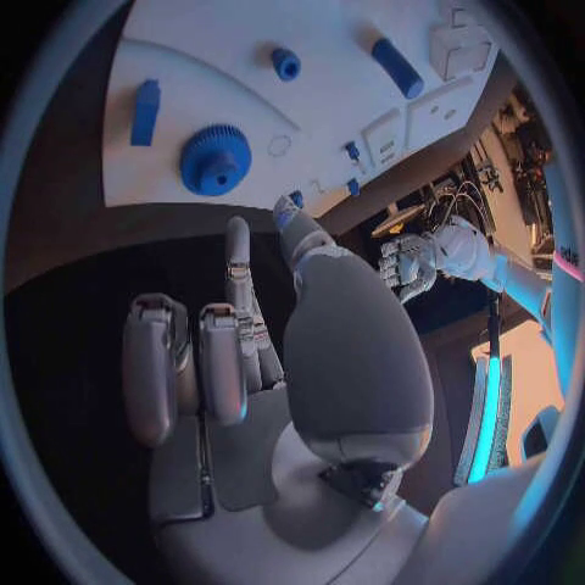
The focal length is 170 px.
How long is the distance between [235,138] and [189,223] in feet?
0.433

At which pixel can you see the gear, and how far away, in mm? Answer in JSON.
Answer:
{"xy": [216, 157], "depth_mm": 102}

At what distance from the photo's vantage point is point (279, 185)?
20.3 centimetres

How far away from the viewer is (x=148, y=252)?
0.551 ft

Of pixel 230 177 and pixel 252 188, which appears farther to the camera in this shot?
pixel 252 188

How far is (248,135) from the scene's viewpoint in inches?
4.42

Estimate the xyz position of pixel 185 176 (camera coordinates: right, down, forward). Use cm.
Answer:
(-8.3, -7.5, 10.5)

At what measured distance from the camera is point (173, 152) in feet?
0.292

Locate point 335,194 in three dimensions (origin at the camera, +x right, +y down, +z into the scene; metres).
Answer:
(0.094, -0.156, 0.297)

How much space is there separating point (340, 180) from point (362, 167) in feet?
0.142

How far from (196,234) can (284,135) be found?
0.171 metres

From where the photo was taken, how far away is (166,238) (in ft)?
0.599

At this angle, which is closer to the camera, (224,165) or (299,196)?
(224,165)

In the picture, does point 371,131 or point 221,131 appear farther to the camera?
point 371,131

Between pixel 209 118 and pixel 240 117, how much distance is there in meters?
0.024

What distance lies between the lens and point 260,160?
0.478 ft

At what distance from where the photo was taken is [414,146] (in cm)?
19.6

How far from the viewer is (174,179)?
0.111 meters
